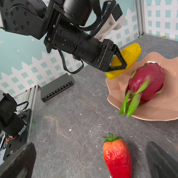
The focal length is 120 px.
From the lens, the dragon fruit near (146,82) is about 11.3 in away.
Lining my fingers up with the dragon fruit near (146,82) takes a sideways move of 5.6 in to the right.
